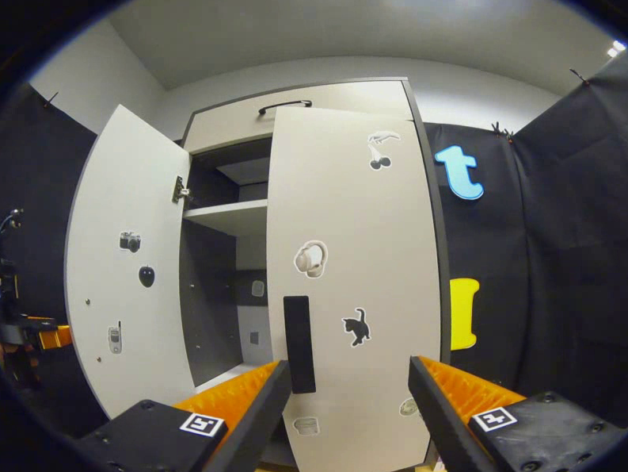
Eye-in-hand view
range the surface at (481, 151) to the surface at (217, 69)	1934 mm
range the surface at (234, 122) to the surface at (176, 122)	1318 mm
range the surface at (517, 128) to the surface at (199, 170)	1594 mm
